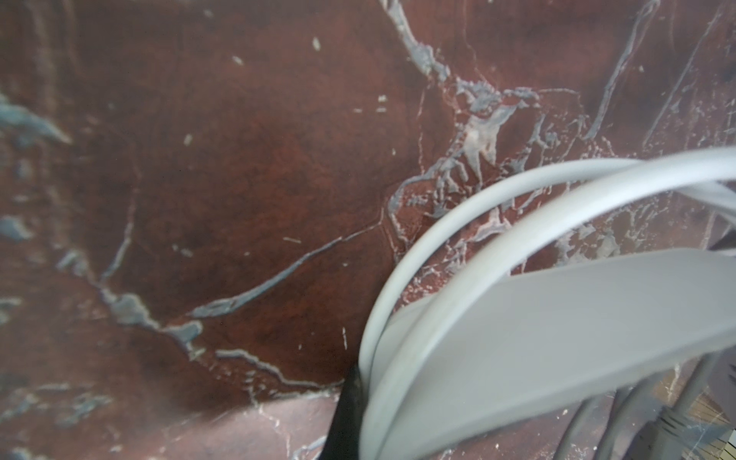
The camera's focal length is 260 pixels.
Give me the depth of the spot at (635,249). Tell me briefly.
14.7 centimeters, roughly.
Give me the depth of the spot at (292,232). Tell me briefly.
7.6 centimeters, roughly.
Give me the depth of the spot at (148,337). Tell me briefly.
7.0 centimeters, roughly.
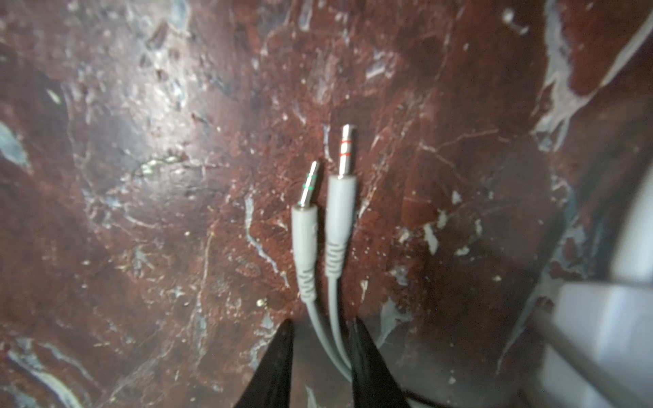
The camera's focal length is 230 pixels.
Give me the depth of the spot at (210,343). Tell me briefly.
9.7 centimeters, roughly.
Give me the depth of the spot at (280,390). Tell me briefly.
6.5 centimeters, roughly.
Give me the depth of the spot at (313,62). Tell me briefly.
6.5 centimeters, roughly.
